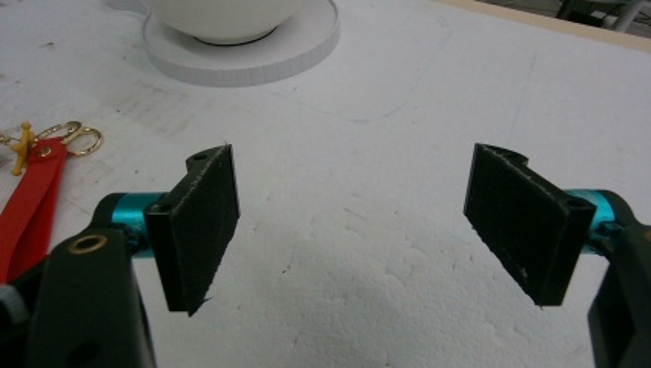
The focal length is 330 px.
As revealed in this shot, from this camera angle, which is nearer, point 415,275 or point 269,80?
point 415,275

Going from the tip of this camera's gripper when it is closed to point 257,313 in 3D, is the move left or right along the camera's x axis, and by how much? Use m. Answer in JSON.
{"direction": "left", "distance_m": 0.038}

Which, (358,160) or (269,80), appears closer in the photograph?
(358,160)

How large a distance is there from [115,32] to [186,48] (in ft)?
0.32

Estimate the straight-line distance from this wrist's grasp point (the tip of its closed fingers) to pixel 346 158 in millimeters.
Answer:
90

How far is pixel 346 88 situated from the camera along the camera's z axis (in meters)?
0.24

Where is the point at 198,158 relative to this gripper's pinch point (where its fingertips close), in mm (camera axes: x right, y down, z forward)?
(-47, -14, -11)

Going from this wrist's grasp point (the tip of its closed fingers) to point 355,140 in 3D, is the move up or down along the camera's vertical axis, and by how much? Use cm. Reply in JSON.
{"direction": "up", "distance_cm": 3.4}

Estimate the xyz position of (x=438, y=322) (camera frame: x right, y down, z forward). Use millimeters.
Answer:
(48, 59, 140)

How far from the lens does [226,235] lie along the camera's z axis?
103 millimetres

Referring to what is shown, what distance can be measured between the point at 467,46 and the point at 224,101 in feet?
0.66

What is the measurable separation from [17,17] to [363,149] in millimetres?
365

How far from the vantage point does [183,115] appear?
8.88 inches

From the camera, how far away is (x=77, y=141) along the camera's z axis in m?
0.21

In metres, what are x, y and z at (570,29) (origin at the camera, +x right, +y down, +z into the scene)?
(0.243, -0.153, 0.328)

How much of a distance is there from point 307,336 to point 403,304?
43 mm

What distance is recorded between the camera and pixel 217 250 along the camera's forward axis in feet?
0.31

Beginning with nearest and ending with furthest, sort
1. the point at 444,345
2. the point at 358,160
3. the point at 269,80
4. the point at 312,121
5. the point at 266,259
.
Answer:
the point at 444,345 < the point at 266,259 < the point at 358,160 < the point at 312,121 < the point at 269,80

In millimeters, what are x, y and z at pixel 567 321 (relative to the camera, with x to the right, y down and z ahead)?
(102, 58, 140)

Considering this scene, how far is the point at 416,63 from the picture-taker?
0.26 meters

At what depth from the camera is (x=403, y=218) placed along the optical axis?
17.3 cm

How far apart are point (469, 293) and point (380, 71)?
0.573ft

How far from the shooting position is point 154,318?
14.2 cm

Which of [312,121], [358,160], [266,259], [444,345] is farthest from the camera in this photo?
[312,121]

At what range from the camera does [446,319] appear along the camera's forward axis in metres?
0.14

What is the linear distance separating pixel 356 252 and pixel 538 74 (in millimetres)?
209

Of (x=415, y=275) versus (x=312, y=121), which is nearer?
(x=415, y=275)
